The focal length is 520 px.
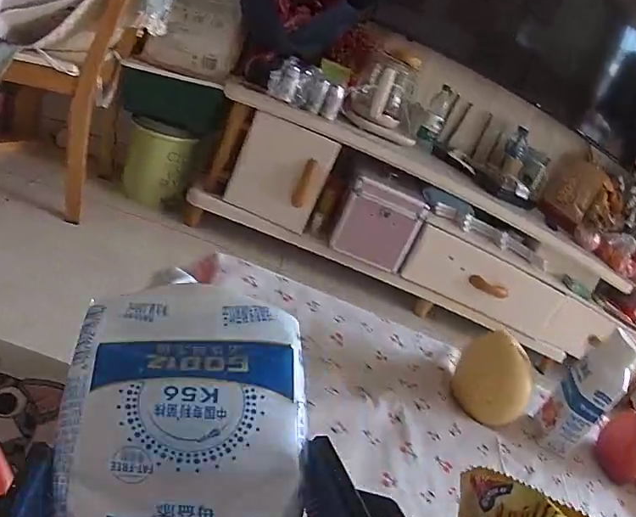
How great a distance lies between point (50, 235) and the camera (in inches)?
47.35

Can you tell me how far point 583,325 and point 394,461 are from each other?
60.29 inches

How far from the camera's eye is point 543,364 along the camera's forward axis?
173.1cm

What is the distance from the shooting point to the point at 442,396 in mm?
463

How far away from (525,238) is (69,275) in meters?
1.347

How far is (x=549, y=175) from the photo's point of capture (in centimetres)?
171.9

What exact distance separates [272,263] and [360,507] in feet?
4.696

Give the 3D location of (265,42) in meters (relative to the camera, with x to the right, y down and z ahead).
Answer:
(-0.117, -0.605, 1.372)

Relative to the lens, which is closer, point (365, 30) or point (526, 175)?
point (365, 30)

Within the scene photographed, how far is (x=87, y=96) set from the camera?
1130 mm

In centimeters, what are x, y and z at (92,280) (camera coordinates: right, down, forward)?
(-52.0, 4.6, 112.2)

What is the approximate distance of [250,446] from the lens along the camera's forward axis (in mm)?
105

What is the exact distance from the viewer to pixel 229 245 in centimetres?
150.5

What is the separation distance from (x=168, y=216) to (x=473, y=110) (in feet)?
3.498

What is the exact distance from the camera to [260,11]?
4.291ft

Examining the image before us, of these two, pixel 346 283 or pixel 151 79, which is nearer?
pixel 151 79

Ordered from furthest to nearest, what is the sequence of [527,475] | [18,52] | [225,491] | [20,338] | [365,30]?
1. [365,30]
2. [18,52]
3. [20,338]
4. [527,475]
5. [225,491]

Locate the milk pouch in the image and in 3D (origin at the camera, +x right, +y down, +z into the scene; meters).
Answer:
(179, 453), at (-0.028, 0.041, 0.100)
